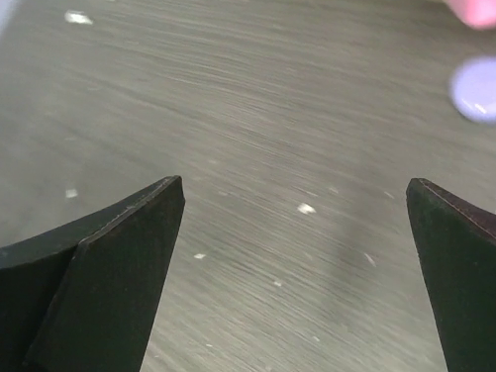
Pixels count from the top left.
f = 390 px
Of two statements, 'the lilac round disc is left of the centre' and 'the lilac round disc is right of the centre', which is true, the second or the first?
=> The second.
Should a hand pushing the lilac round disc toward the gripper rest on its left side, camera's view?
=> No.
